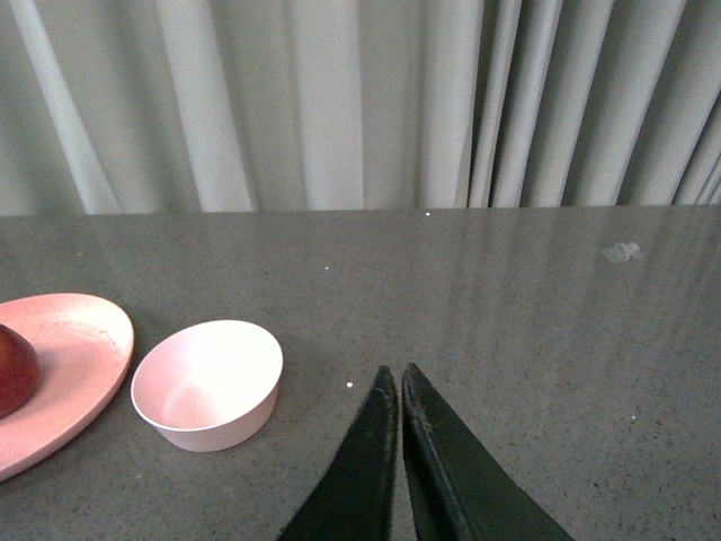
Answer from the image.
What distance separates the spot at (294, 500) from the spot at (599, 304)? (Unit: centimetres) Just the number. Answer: 39.3
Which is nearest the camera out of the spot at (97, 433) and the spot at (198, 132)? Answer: spot at (97, 433)
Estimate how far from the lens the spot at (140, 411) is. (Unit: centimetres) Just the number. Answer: 33.3
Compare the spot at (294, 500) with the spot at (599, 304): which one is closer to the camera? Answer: spot at (294, 500)
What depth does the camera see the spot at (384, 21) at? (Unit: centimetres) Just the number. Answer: 57.5
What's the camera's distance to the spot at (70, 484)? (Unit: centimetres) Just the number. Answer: 32.7
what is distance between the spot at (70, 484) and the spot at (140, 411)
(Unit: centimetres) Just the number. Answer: 7.2
